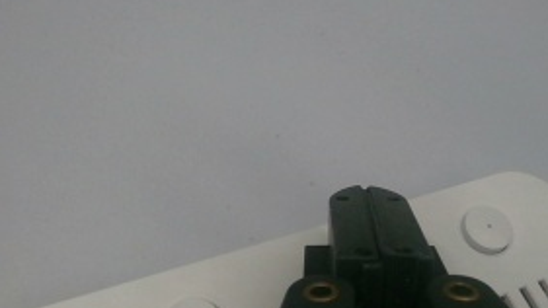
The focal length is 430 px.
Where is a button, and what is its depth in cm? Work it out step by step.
Position in the image: (486, 223)
Edges: (463, 231), (511, 231)
Size in pixels = 511 - 463 = 48 px
Physical size: about 1.4 cm
Depth = focal length * physical size / size in pixels = 430 * 1.4 / 48 = 12.5 cm
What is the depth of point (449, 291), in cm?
6.8
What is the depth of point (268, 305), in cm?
10.5
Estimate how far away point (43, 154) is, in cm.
15.8
